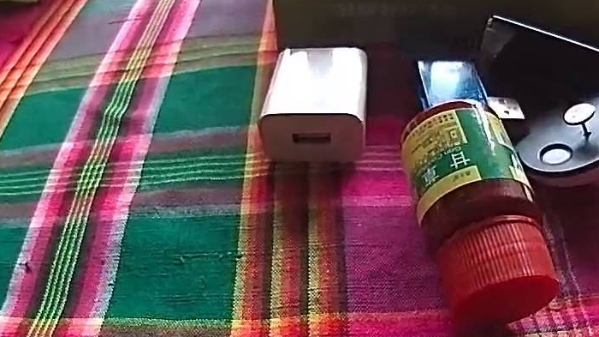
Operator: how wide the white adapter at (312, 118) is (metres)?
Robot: 0.031
